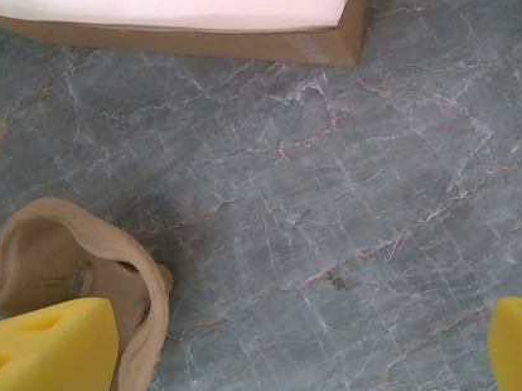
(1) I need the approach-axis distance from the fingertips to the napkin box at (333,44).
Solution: 152 mm
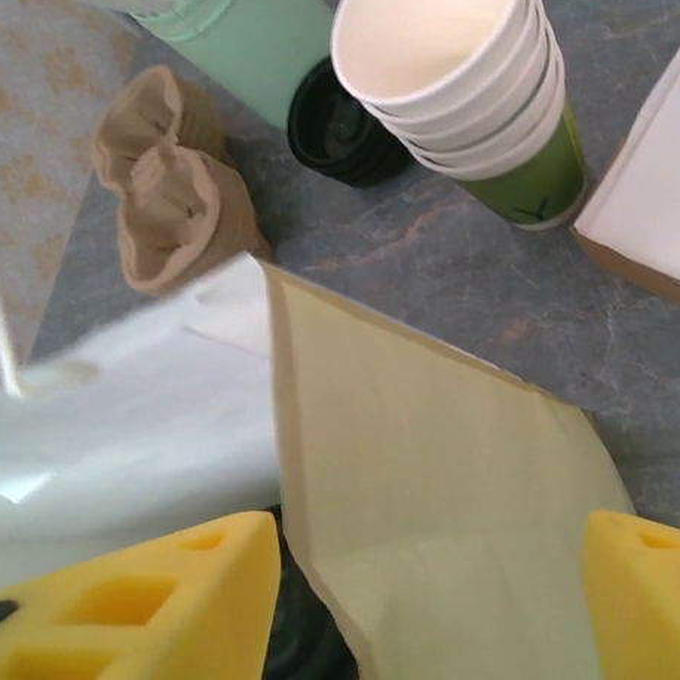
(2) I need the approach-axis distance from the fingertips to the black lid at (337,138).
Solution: 376 mm
